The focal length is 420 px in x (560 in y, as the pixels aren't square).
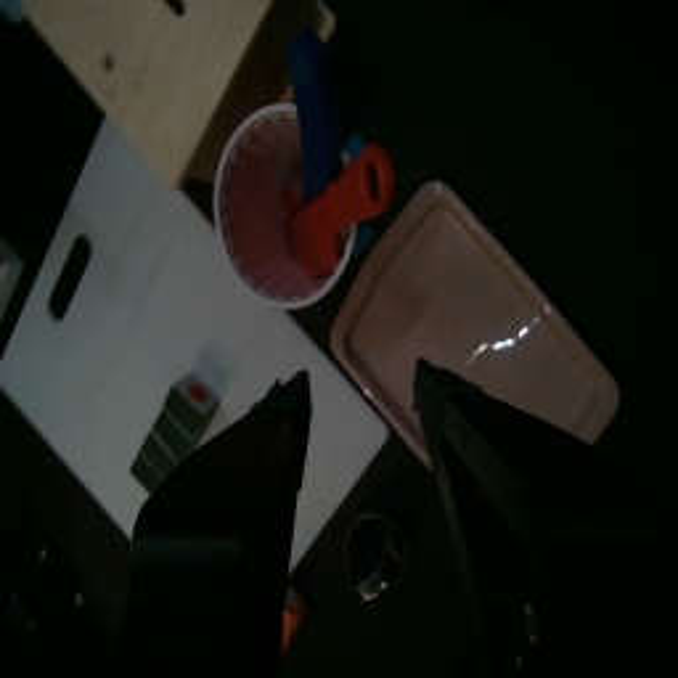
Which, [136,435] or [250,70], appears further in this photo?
[136,435]

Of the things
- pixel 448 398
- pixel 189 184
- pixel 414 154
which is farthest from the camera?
pixel 189 184

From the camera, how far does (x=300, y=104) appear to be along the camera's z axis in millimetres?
242

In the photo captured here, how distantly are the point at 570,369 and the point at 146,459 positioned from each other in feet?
1.256

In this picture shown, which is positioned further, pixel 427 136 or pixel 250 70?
pixel 427 136

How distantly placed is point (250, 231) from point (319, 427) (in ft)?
0.504

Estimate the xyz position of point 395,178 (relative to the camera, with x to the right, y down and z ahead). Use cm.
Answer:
(4.5, -10.1, 34.6)

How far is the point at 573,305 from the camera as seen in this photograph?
33.2cm

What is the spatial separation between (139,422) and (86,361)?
0.074 metres

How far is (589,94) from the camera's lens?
1.022ft

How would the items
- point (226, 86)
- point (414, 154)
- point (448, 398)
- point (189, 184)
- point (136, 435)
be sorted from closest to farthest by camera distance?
point (448, 398)
point (226, 86)
point (414, 154)
point (189, 184)
point (136, 435)

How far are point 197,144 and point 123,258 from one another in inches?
7.18

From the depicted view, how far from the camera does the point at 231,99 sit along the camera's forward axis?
0.280 metres

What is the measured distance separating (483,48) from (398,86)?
68mm

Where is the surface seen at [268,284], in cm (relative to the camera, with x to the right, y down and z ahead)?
(-5.2, -3.0, 29.7)

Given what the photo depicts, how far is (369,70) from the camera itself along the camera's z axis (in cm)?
34.0

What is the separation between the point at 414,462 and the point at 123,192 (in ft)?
1.103

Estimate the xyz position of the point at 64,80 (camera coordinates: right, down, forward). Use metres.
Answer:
(-0.267, -0.187, 0.395)

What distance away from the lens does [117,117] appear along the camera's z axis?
28.2cm

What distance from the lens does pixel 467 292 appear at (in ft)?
1.136

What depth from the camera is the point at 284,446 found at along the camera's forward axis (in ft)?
0.351

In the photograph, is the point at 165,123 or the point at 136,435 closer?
the point at 165,123

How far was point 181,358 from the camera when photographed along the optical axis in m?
0.408
